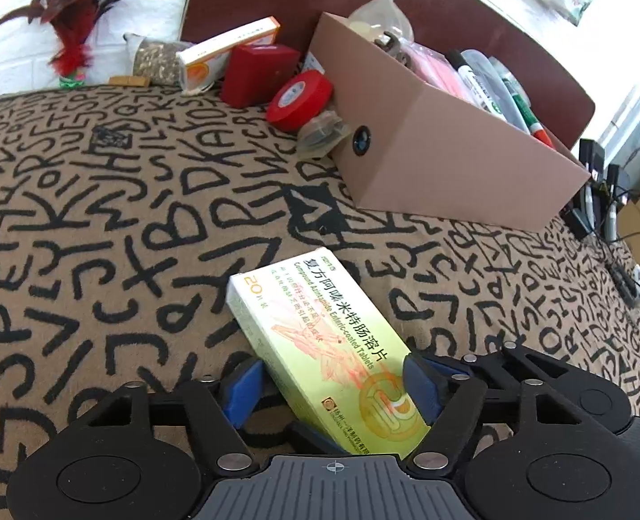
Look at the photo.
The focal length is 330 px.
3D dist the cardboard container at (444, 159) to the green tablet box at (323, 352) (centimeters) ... 18.8
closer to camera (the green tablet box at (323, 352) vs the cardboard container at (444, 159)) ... green tablet box
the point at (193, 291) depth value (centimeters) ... 17.5
